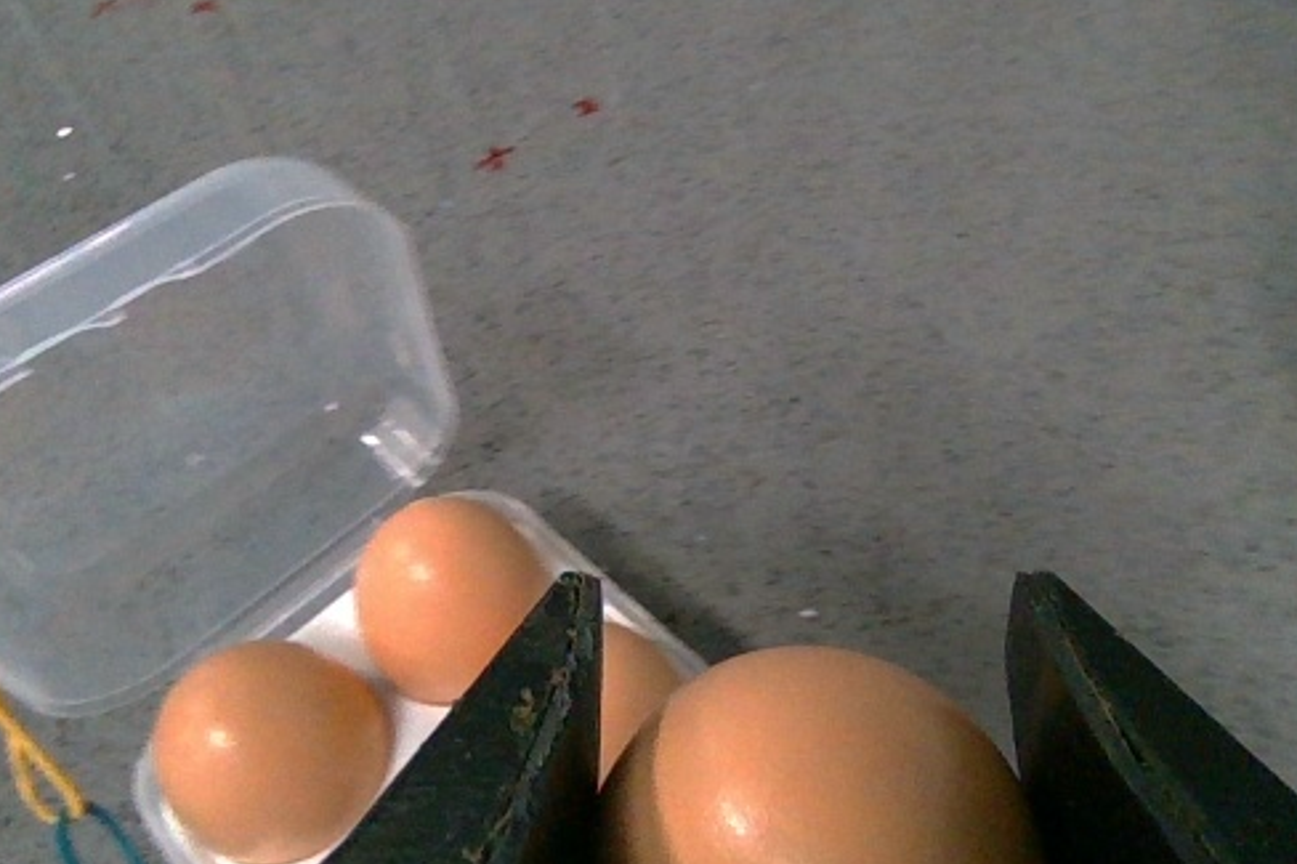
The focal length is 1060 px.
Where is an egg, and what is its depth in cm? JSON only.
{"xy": [814, 830], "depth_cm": 7.5}
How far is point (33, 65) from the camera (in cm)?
49.7
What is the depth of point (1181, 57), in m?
0.42
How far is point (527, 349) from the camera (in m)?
0.34
